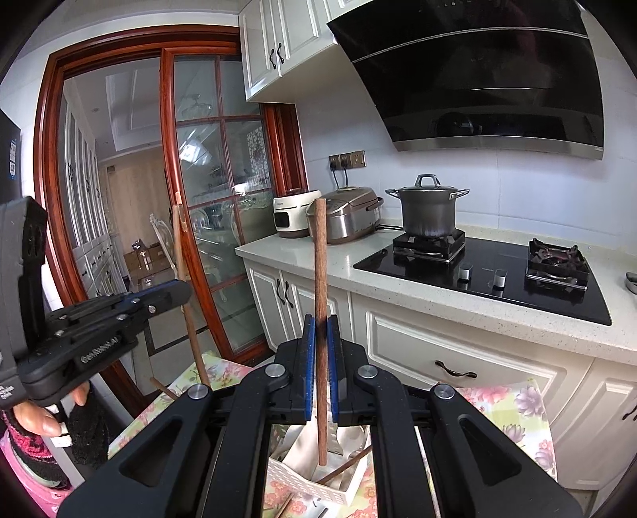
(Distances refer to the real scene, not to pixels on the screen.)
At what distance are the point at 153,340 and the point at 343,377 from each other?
255.9cm

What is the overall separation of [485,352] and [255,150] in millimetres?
1585

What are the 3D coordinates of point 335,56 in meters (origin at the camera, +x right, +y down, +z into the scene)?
(0.063, -0.854, 0.749)

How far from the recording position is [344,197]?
1.021 metres

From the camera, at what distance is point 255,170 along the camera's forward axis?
1.471 meters

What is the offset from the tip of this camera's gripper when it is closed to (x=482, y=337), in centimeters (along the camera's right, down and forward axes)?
(37.9, 13.7, 33.6)

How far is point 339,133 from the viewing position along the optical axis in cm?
124.6

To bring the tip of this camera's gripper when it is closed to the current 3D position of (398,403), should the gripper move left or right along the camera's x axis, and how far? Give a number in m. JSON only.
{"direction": "right", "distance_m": 0.022}

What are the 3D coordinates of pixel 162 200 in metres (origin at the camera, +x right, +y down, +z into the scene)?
(-3.640, -1.444, 4.689)

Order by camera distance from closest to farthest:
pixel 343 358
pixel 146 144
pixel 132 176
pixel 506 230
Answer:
pixel 343 358 < pixel 506 230 < pixel 146 144 < pixel 132 176

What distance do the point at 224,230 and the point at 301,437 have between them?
1.354 metres

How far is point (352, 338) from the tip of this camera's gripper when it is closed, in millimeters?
757

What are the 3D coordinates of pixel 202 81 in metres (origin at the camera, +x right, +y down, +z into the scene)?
(-0.715, -1.105, 1.065)

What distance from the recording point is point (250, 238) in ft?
5.050

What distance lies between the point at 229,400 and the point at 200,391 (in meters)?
0.010

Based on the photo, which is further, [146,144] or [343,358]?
[146,144]

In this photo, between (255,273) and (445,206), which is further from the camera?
(255,273)

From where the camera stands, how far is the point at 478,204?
2.809 ft

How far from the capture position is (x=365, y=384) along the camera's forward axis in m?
0.074

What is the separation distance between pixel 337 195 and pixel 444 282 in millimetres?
632

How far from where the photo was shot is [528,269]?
49.9 centimetres

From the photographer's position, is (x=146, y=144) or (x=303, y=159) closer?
(x=303, y=159)

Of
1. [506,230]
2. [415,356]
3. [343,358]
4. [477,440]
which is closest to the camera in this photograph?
[477,440]

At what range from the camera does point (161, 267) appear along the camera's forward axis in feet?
14.065

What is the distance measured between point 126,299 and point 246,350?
1.581m

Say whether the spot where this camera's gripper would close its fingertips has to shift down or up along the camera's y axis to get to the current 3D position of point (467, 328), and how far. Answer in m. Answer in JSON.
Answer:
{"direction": "down", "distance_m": 0.116}

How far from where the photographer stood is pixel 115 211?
387.9cm
